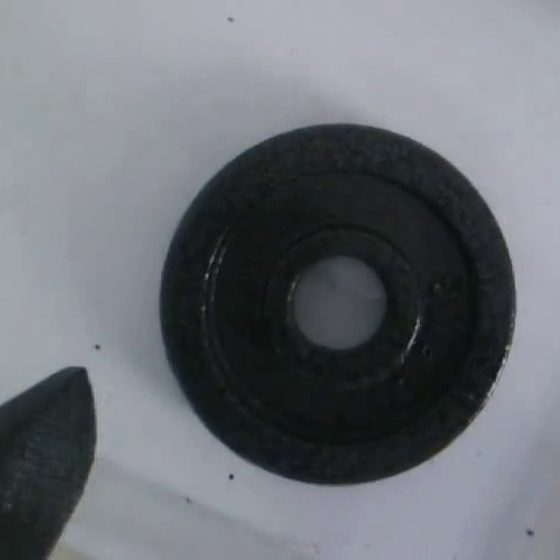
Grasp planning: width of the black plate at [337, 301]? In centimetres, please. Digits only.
9.2

